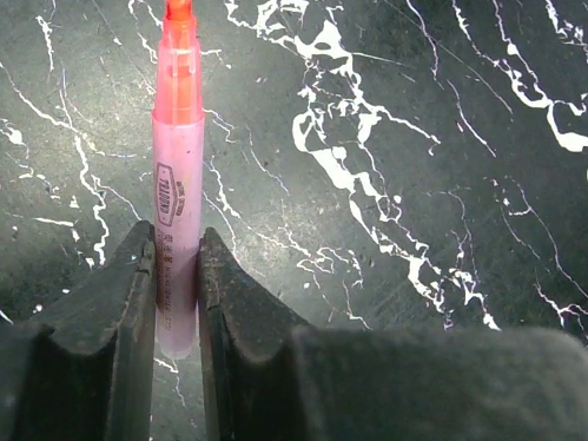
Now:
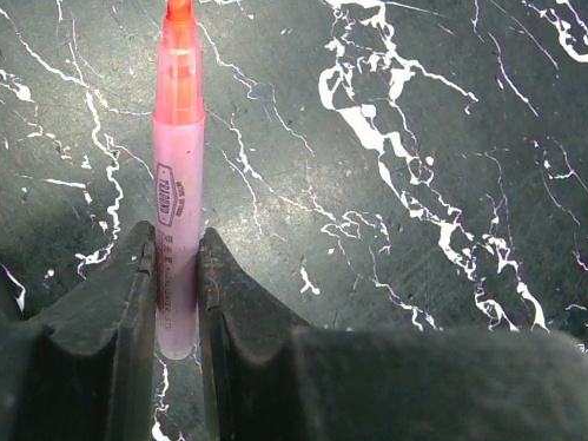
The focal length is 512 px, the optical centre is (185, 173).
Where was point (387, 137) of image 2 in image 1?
[357, 177]
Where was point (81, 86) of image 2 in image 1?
[70, 130]
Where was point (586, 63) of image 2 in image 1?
[537, 108]
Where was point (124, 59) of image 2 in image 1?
[110, 105]
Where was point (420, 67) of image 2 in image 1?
[385, 112]
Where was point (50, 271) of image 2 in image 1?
[38, 306]
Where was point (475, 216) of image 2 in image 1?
[441, 251]
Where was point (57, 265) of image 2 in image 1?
[44, 301]
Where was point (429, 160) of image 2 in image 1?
[397, 199]
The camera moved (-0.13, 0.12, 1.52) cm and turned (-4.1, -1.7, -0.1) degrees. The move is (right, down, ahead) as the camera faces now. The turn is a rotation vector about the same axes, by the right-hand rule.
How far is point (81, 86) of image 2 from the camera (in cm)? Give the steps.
In image 1: (70, 130)
Lens distortion: small
Without the rotation = (70, 130) rotated by (4.1, 1.7, 0.1) degrees = (85, 93)
Parallax in y = 93 - 86 = 7 px, too small to triangulate
Estimated depth ≈ 23.3 cm
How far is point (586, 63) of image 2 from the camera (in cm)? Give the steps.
In image 1: (537, 108)
Lens distortion: too large to triangulate
Estimated depth ≈ 28.4 cm
